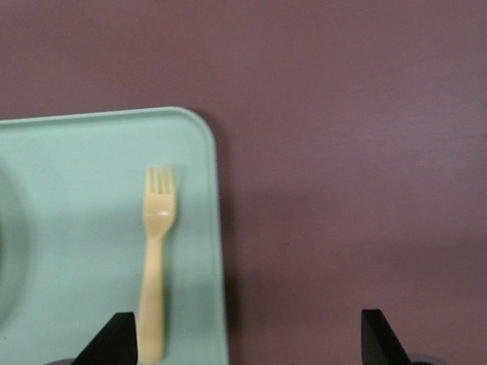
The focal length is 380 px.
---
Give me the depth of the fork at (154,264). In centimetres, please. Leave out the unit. 30.5
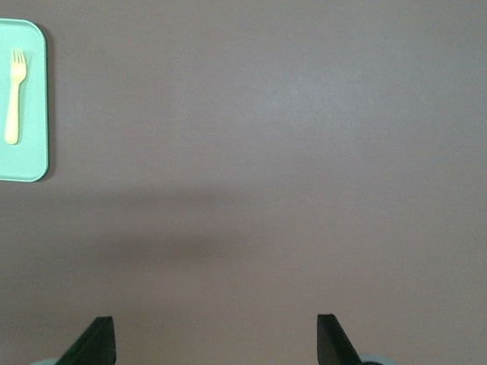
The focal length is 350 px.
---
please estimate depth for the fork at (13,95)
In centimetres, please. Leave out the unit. 57.7
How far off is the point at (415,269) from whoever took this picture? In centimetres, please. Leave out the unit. 61.0
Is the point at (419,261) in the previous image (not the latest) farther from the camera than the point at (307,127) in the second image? No
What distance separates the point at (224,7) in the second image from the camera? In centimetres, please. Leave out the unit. 55.5
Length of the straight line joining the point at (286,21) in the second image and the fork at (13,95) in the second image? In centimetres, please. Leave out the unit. 46.9
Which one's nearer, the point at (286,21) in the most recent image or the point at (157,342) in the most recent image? point at (286,21) in the most recent image
